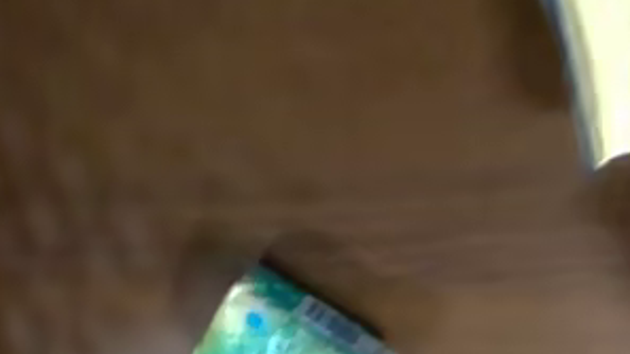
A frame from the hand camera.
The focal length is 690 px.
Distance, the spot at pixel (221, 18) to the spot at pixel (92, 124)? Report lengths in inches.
Around 2.9 in
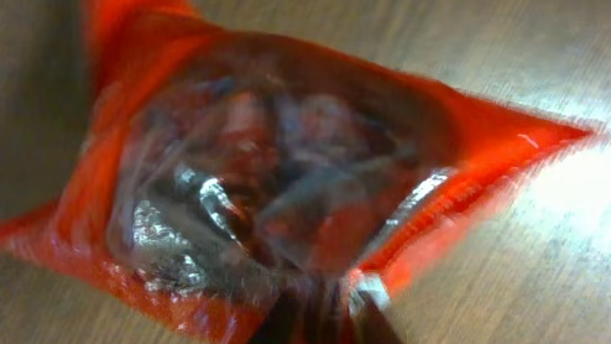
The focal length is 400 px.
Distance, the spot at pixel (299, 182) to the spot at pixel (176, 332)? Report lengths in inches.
Around 4.0 in
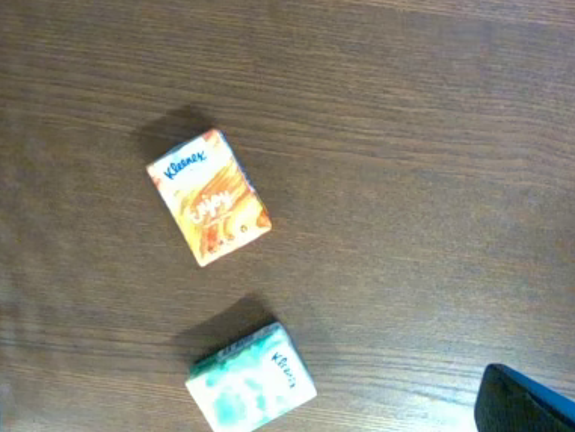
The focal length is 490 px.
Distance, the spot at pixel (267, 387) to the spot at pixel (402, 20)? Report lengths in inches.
Around 10.2 in
